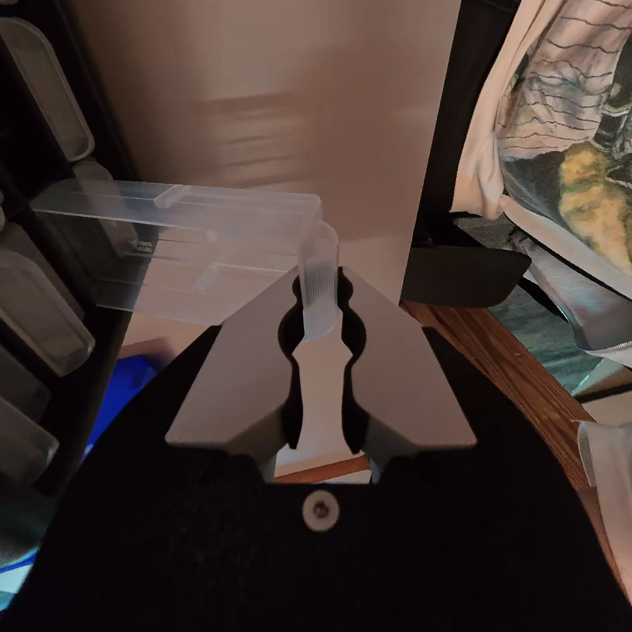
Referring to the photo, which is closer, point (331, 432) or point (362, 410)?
point (362, 410)

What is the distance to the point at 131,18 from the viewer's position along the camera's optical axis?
165mm

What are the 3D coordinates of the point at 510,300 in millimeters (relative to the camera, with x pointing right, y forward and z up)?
(1015, 1561, 81)

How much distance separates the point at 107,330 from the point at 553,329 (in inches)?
88.96

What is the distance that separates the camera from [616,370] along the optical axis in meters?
2.301

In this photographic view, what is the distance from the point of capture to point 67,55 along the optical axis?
15.7 centimetres

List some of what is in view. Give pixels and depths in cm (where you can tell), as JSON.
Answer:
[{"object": "drawer", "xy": [263, 240]}, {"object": "black cabinet", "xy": [108, 156], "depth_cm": 19.0}]

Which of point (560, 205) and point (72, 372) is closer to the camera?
point (72, 372)

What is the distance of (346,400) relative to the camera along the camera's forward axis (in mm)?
80

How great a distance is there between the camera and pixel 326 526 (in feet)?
0.172

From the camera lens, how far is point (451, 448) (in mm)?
64

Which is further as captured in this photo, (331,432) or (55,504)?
(331,432)

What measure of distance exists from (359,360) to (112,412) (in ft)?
0.939

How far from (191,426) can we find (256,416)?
0.046 feet

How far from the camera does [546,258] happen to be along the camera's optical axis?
0.537 meters

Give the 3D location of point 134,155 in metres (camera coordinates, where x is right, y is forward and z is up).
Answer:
(-0.125, 0.210, 0.111)

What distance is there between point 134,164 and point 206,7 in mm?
106

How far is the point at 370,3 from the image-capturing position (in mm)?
178
